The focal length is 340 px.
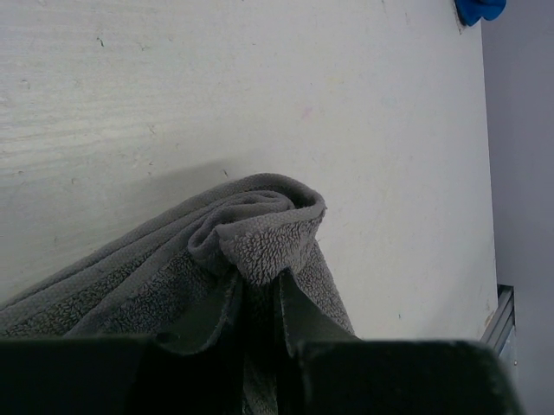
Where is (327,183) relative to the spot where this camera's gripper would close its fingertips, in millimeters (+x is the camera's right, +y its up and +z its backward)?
(39, 42, -81)

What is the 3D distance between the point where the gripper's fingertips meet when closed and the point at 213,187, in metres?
0.045

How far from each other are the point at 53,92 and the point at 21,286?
69 millimetres

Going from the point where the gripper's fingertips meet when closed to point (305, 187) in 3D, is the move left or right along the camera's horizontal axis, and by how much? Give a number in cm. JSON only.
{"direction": "right", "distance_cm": 1.8}

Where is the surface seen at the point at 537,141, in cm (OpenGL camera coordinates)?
(37.2, 10.1, -48.6)

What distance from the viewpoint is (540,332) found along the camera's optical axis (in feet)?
1.885

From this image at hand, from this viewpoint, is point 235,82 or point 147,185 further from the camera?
point 235,82

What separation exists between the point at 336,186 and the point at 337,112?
0.051 meters

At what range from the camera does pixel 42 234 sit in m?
0.119

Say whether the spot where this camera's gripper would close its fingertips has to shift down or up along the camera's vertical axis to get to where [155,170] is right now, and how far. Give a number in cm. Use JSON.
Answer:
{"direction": "up", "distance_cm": 4.2}

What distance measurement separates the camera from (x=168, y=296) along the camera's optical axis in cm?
12.8

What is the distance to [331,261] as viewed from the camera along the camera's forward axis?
0.773 feet

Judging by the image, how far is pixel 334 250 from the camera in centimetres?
23.7

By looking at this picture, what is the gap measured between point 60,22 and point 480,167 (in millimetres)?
490

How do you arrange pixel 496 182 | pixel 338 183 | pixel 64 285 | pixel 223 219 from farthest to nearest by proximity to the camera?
pixel 496 182, pixel 338 183, pixel 223 219, pixel 64 285

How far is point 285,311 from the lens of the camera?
0.088 metres

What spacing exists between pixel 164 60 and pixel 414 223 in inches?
10.34

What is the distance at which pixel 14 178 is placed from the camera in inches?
4.44

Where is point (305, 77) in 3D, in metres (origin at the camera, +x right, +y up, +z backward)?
(0.014, 0.084, -0.212)

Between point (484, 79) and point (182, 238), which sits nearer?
point (182, 238)

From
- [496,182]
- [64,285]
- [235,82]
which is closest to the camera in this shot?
[64,285]

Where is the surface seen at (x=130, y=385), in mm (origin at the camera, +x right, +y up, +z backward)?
(-19, -22, -43)

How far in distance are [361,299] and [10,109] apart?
23.8 cm

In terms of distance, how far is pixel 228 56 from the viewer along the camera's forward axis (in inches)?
6.76

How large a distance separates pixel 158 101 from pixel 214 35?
1.86 inches

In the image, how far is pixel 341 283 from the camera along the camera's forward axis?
24.4 cm

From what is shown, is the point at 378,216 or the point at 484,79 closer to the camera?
the point at 378,216
